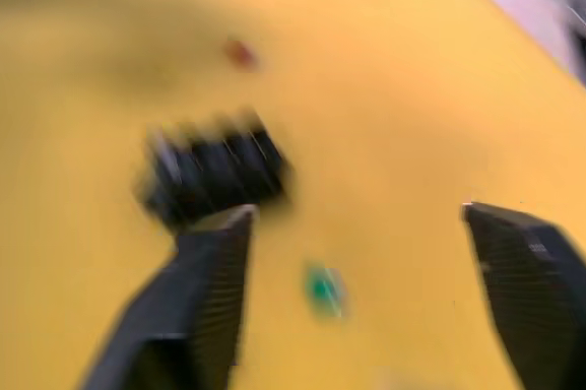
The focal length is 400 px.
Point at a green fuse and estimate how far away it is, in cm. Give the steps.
Position in the image: (323, 283)
Edge pixels: (324, 268), (324, 315)
Apparent size = 315 - 268 = 47 px
Real size ~ 2.3 cm
Distance = focal length * real size / apparent size = 400 * 2.3 / 47 = 19.6 cm
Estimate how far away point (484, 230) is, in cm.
9.5
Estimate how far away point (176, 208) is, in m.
0.19
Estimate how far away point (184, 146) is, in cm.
19.8
